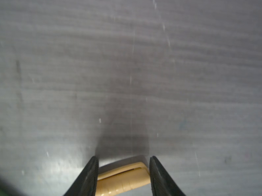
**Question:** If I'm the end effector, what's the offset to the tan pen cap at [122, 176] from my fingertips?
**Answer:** 1 millimetre left, then 13 millimetres down, then 4 millimetres back

